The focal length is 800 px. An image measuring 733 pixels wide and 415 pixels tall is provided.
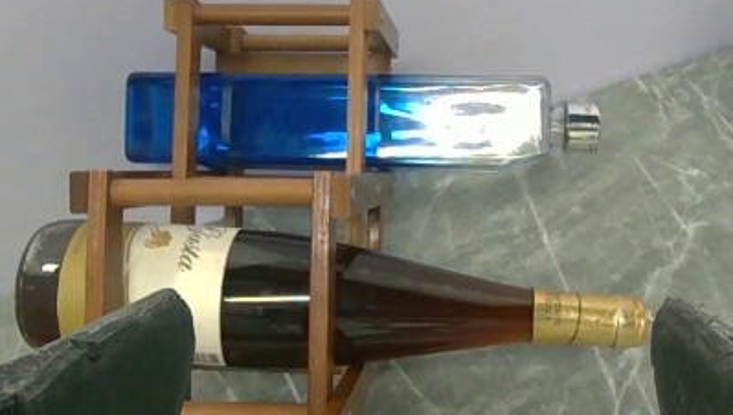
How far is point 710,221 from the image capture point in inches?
25.19

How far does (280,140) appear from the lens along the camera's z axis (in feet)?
1.744

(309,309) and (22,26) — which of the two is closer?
(309,309)

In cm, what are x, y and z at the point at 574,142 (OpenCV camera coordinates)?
(13.8, -4.3, 51.4)

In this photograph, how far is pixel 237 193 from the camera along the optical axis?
38.2 centimetres

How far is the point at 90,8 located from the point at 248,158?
149 mm

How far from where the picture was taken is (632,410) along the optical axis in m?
0.524

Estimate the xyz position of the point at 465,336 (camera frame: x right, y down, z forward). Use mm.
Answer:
(53, 68, 413)

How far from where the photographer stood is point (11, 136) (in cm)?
58.7

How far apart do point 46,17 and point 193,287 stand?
255 mm

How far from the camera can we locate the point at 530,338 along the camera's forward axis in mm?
415

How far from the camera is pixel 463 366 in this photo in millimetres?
563

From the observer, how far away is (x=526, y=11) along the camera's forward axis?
2.286 feet

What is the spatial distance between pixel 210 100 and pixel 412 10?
21.2cm

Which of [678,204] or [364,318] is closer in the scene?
[364,318]

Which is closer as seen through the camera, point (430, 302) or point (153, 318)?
point (153, 318)

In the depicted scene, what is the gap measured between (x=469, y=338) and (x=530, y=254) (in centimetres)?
23.6

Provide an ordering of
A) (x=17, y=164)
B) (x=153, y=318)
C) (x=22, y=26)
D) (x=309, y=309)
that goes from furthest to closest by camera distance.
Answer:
(x=17, y=164) → (x=22, y=26) → (x=309, y=309) → (x=153, y=318)

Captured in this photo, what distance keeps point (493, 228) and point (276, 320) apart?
0.303m

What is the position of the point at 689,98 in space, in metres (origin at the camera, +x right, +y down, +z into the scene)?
(0.322, -0.109, 0.759)

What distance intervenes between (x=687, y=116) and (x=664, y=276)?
21.2 cm

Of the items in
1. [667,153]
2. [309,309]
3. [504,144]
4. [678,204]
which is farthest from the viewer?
[667,153]

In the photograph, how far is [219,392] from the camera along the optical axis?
0.568 m
